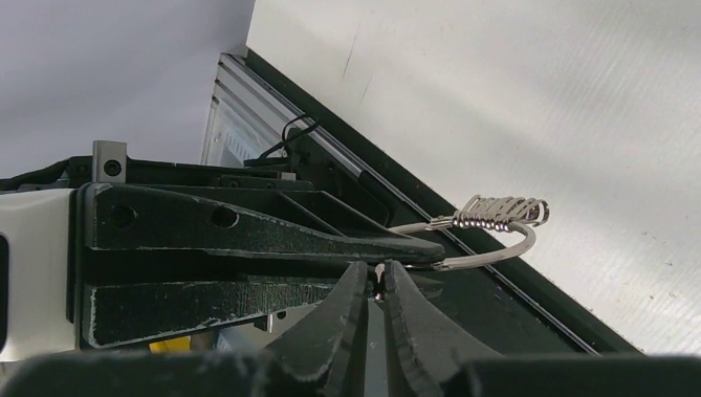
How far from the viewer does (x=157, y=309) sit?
0.161 m

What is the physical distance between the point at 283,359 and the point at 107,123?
715 mm

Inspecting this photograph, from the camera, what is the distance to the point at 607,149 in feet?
1.084

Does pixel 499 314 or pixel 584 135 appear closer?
pixel 584 135

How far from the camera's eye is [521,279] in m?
0.397

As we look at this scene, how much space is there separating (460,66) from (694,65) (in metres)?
0.182

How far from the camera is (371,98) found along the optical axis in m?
0.498

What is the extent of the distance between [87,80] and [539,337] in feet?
2.087

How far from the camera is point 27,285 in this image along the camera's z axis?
156mm

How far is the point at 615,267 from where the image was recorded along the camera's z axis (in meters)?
0.335

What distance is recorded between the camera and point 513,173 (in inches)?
15.26

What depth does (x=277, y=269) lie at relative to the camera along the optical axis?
0.168 m

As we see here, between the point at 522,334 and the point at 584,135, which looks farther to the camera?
the point at 522,334

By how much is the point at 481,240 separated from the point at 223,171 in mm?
286

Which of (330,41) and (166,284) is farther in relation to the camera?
(330,41)

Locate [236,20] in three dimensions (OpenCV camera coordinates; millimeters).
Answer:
(-167, -263, 687)

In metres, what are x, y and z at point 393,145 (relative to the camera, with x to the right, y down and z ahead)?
(0.047, -0.057, 0.485)

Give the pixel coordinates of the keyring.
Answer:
(500, 210)
